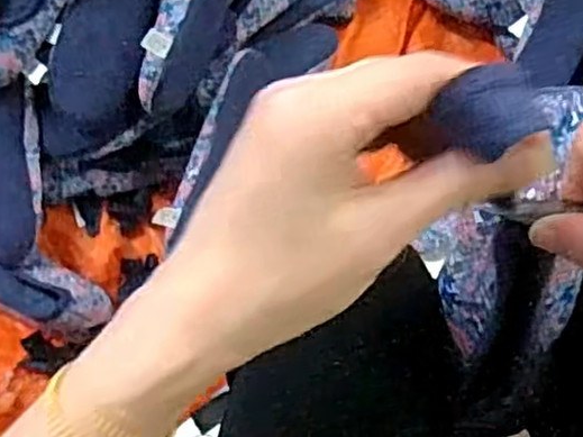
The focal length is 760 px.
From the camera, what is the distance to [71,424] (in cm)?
25.4

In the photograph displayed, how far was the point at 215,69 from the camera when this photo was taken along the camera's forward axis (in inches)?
34.12

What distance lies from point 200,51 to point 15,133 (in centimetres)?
21.4

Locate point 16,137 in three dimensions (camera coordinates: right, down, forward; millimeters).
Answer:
(-291, -87, 850)

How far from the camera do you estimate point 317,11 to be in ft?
3.342

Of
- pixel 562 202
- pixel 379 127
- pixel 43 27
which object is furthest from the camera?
pixel 43 27

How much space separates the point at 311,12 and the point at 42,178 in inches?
15.97

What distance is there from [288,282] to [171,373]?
0.151 feet

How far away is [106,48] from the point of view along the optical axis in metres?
0.822

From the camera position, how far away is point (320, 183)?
21.6 cm

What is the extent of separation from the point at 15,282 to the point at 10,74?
0.223 metres

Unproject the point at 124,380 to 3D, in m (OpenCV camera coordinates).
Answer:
(-0.050, 0.049, 0.244)

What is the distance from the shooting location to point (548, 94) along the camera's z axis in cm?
31.6

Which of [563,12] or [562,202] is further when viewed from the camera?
[563,12]

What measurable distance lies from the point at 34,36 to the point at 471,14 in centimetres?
53.1

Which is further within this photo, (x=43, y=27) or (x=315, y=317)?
(x=43, y=27)

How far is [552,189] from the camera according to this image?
292 millimetres

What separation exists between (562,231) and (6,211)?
719 mm

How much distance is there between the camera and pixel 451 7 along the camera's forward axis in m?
0.974

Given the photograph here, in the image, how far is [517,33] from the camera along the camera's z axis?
920 mm

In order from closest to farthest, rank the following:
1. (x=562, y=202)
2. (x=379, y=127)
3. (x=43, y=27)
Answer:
(x=379, y=127) < (x=562, y=202) < (x=43, y=27)

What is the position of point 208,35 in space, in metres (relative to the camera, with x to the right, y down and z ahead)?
(-0.089, -0.200, 0.837)

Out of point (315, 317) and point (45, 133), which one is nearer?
point (315, 317)
